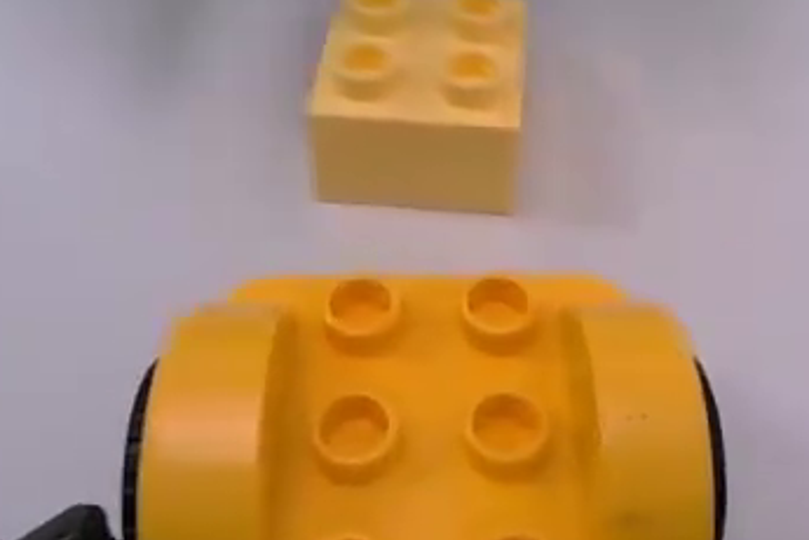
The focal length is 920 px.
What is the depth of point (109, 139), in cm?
16.0
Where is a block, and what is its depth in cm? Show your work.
Position in the image: (413, 109)
Edges: (311, 88), (522, 104)
Span in the image = sqrt((522 - 311)^2 + (104 - 88)^2) = 212 px
True span: about 3.3 cm
Depth = focal length * true span / span in the image = 920 * 3.3 / 212 = 14.3 cm
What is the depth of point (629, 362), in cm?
9.8
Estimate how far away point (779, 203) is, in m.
0.158
